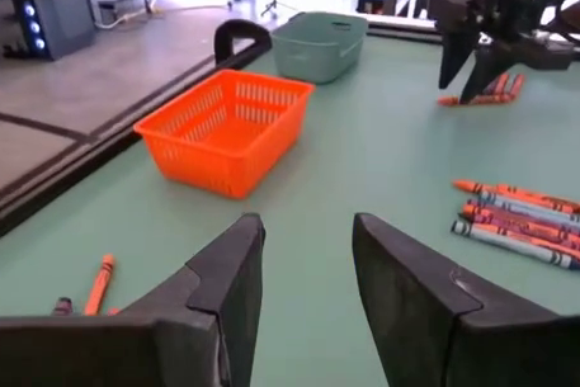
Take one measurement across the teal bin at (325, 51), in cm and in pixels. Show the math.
Actual size ~ 13.5 cm
Opposite edges: (273, 48), (361, 48)
Apparent size = 361 - 273 = 88 px
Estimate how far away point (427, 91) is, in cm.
55.7
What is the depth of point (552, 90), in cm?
54.7
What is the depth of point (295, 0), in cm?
346.0
